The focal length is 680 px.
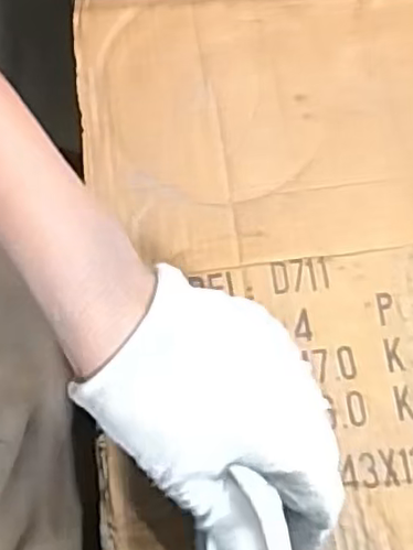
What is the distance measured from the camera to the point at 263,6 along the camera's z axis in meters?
0.480

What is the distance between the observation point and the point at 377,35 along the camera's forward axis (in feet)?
1.585

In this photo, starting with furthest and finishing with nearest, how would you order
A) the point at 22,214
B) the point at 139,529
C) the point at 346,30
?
the point at 346,30
the point at 139,529
the point at 22,214

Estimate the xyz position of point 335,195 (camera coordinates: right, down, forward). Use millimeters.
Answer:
(86, -55, 463)

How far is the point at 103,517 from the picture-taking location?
437 millimetres

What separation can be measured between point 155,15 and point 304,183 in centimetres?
16.5

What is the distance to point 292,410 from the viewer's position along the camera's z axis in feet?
0.949

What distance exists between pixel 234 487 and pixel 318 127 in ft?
0.867

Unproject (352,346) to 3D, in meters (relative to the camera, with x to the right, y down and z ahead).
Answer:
(0.090, 0.041, 0.453)

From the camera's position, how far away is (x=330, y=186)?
1.523ft

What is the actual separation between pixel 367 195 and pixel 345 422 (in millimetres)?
143

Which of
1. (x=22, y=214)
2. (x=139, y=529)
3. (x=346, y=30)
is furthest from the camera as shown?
(x=346, y=30)

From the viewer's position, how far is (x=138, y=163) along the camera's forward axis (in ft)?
1.525

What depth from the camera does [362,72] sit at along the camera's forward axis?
1.568ft

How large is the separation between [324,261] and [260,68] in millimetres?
143

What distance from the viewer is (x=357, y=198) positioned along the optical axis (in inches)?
18.27

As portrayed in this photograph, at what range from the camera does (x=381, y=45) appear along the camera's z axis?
48.2 cm

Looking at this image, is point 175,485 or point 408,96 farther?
point 408,96

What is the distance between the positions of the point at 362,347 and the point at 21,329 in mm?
213

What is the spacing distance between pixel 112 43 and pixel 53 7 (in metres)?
0.760

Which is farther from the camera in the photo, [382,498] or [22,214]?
[382,498]

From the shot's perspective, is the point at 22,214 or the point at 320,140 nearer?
the point at 22,214

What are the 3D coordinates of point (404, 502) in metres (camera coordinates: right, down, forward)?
(0.114, 0.127, 0.444)
